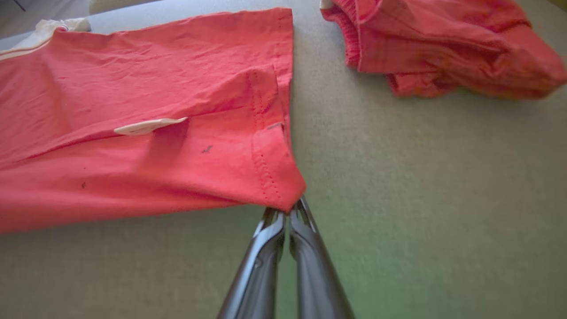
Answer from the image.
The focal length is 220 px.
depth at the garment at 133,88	0.197 meters
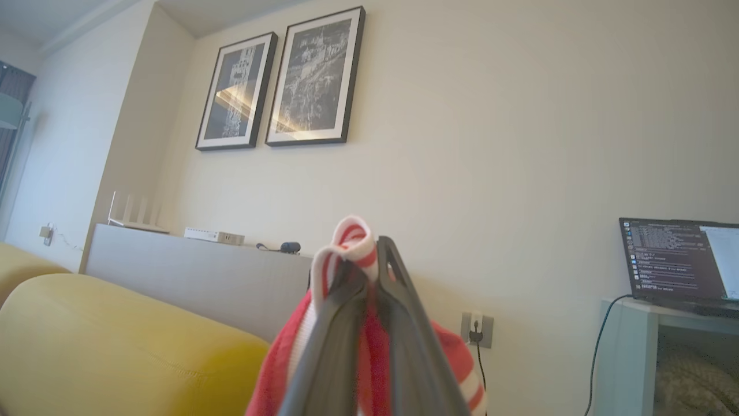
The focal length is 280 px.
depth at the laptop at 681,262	0.632 meters
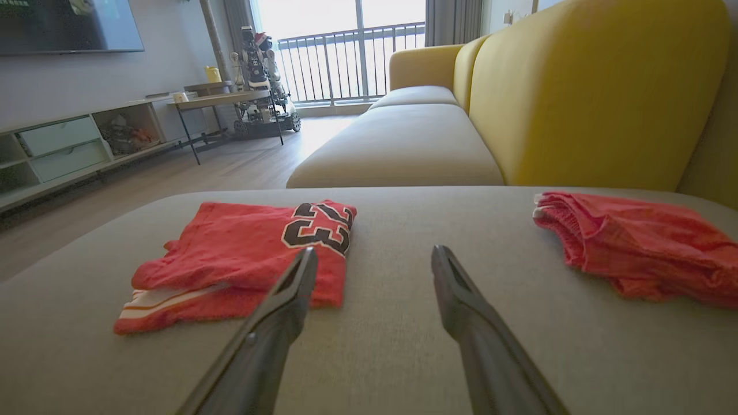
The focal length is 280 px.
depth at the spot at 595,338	0.214 meters
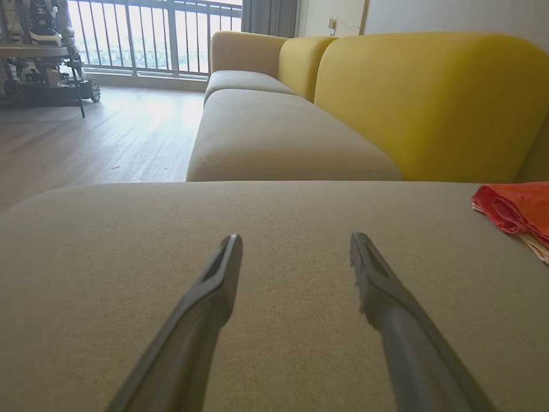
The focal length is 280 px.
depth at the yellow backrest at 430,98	0.703 meters
